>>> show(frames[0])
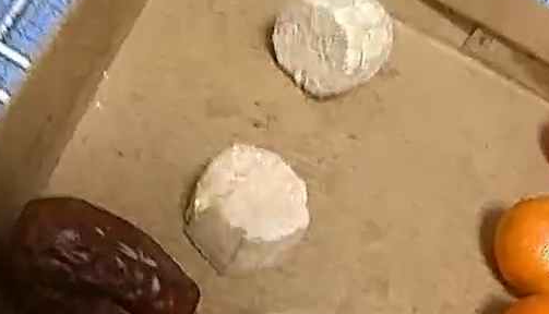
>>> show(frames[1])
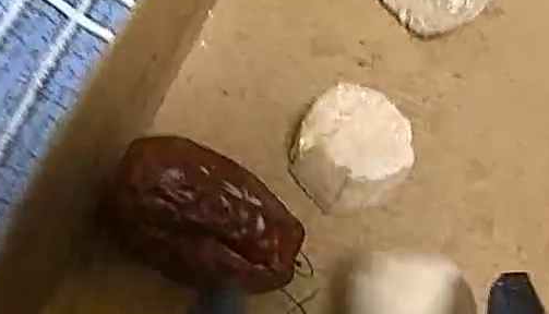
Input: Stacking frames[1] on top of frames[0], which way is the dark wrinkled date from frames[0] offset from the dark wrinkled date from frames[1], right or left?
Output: Left
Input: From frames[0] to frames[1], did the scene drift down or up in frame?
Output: Up
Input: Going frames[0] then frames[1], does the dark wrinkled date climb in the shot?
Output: Yes
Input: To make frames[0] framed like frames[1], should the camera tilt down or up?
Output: Down
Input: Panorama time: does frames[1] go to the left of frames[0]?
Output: Yes
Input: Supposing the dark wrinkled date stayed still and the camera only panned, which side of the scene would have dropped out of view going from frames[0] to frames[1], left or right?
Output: Right
